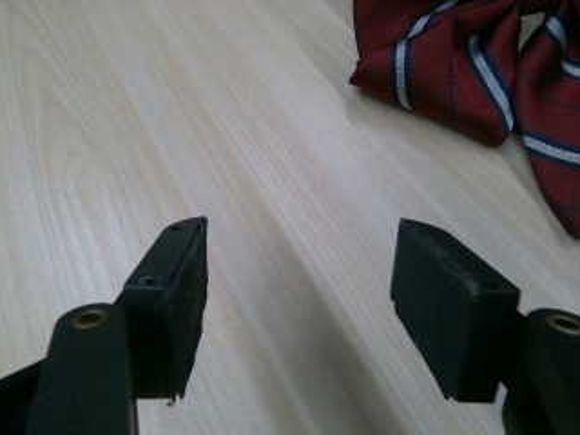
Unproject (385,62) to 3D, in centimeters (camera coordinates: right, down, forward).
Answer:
(3.7, -6.1, 15.7)

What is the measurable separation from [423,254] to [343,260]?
6.4cm

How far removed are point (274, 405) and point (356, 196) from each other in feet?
0.272

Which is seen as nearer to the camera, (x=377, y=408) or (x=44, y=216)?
(x=377, y=408)

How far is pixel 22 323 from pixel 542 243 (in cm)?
19.9

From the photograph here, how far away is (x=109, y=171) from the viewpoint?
6.72 inches

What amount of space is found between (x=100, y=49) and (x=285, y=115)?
0.109m

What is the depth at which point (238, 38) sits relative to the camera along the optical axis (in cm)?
19.6

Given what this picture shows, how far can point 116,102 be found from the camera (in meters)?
0.185

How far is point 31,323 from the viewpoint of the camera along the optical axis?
0.146 m

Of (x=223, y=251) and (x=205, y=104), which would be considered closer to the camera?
(x=223, y=251)

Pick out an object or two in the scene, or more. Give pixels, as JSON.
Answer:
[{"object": "red striped bow tie", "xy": [513, 82]}]

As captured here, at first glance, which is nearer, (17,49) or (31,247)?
(31,247)

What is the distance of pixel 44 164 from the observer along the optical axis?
17.4 cm

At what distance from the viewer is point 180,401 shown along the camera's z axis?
13.4cm

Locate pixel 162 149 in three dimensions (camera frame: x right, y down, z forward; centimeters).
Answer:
(-5.8, -3.1, 17.4)

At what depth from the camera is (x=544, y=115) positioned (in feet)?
0.504

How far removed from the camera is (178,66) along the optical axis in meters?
0.192
